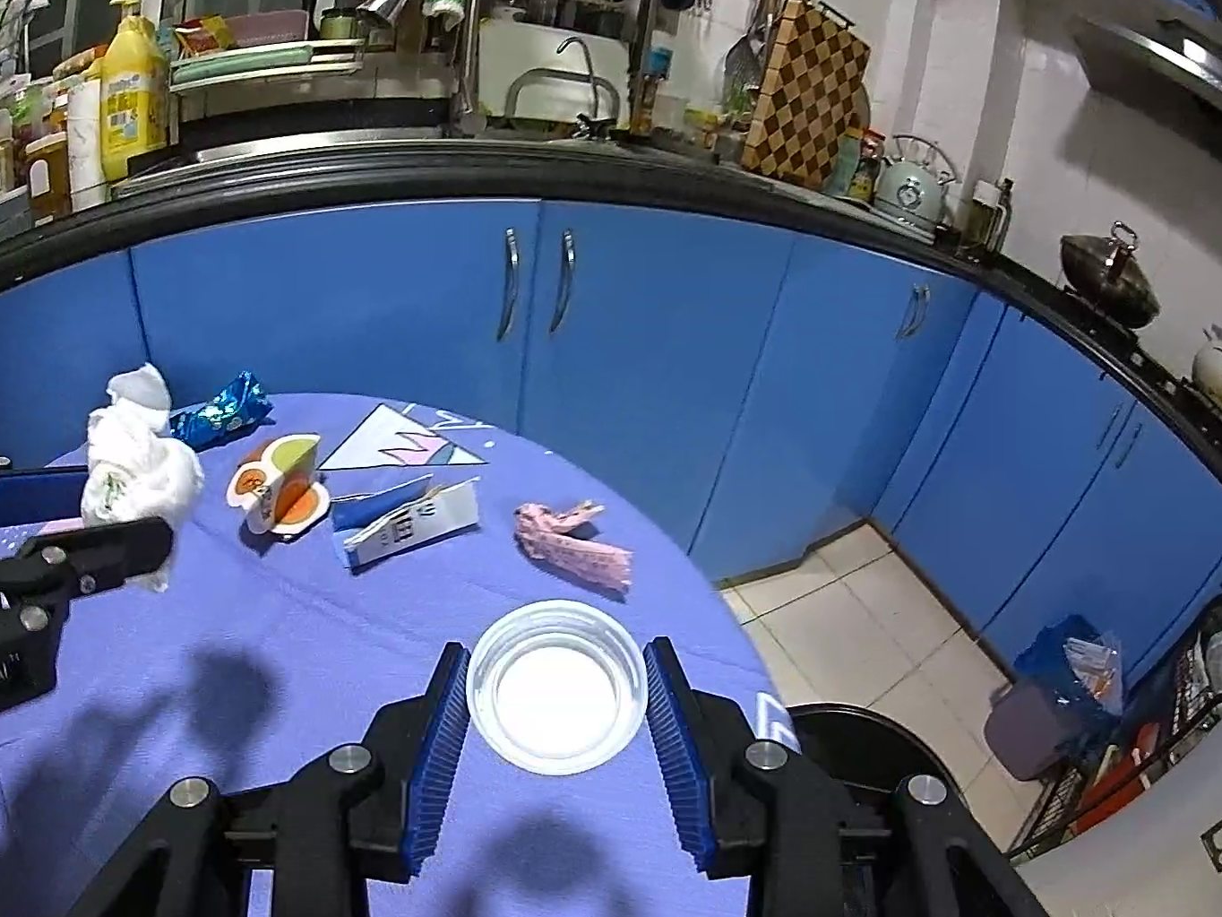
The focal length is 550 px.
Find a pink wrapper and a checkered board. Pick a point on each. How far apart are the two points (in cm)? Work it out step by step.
Pink wrapper: pixel (545, 530), depth: about 29.6 cm
Checkered board: pixel (804, 113), depth: about 84.7 cm
Difference in the image plane: about 100.6 cm
Depth difference = 84.7 - 29.6 = 55.1 cm
Straight-line distance = sqrt(difference in the image plane^2 + depth difference^2) = sqrt(100.6^2 + 55.1^2) = 114.7 cm
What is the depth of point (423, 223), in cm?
41.6
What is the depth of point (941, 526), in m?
1.137
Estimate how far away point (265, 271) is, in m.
0.379
